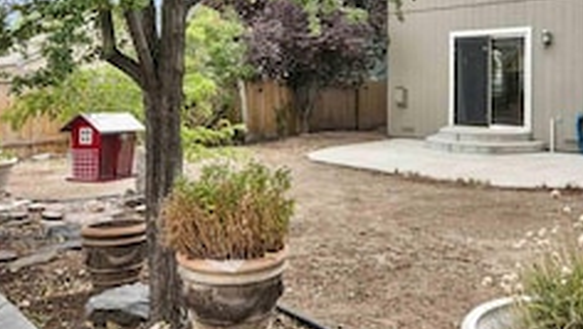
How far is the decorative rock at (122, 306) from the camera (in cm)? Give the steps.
Edges: (85, 311), (150, 301)
Physical size ≈ 39.4 cm
Apparent size = sqrt((150 - 85)^2 + (311 - 301)^2) = 66 px
Focal length ≈ 640 px
Depth = focal length * physical size / apparent size = 640 * 39.4 / 66 = 382.1 cm
